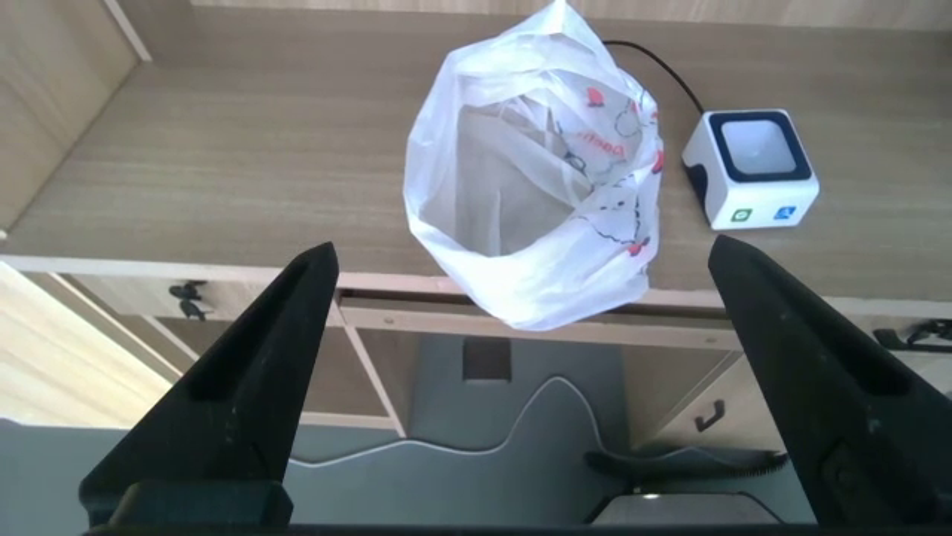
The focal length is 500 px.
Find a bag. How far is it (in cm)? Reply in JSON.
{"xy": [537, 154], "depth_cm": 54.5}
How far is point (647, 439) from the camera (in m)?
0.962
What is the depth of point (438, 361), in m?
1.172
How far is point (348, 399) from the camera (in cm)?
101.2
